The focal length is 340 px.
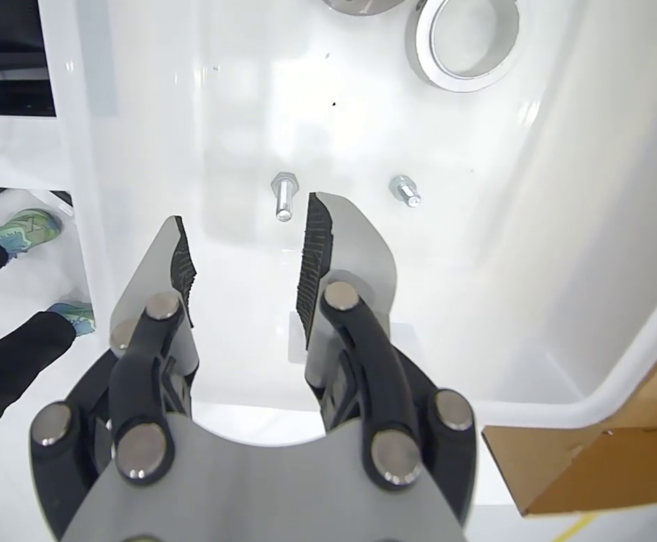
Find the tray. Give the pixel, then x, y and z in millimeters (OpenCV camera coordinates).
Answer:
(234, 42), at (-43, -104, 138)

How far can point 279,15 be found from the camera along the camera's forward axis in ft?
0.439

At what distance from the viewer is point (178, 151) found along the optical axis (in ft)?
0.538

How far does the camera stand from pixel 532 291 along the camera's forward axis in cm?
24.0

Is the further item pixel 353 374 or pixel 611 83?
pixel 611 83

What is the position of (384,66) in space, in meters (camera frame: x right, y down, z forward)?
(0.026, -0.095, 0.151)

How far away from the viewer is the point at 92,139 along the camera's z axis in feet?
0.246

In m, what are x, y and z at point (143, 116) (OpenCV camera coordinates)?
(-0.094, -0.078, 0.152)

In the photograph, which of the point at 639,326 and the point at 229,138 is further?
the point at 229,138

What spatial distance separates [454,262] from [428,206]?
45 mm

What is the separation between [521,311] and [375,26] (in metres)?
0.203

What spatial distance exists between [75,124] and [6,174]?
60.5 centimetres

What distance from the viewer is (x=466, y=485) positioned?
2.75 inches

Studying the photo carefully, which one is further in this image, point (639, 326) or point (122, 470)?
point (639, 326)

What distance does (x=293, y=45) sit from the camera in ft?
0.463

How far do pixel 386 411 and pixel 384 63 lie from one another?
14.7 centimetres

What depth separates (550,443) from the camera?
9.72 inches

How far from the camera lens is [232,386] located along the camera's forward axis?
275 mm
